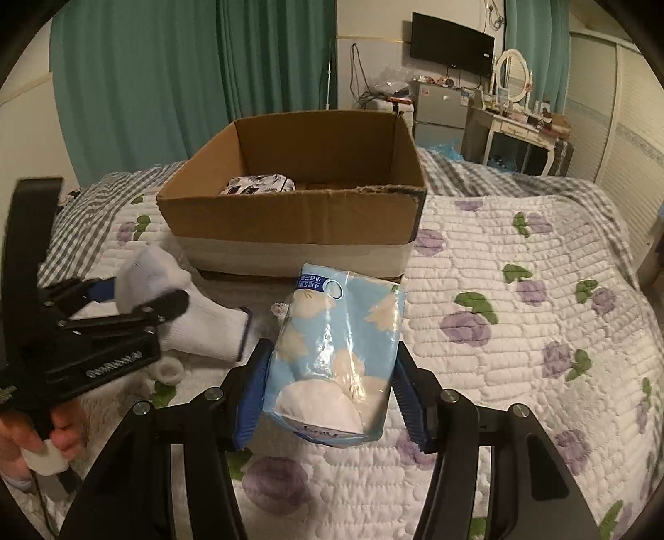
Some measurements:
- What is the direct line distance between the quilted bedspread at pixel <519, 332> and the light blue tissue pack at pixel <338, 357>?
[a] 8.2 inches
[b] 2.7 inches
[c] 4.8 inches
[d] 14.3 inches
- a
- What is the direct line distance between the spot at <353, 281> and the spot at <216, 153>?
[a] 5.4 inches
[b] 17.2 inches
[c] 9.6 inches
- c
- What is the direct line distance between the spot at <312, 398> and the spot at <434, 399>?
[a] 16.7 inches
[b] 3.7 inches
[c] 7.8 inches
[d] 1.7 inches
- d
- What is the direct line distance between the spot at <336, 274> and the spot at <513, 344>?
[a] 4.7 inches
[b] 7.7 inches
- b
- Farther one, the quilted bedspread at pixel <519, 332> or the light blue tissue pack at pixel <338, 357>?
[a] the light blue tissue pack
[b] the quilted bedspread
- b
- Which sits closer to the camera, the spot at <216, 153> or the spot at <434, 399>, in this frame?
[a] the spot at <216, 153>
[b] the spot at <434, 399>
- b
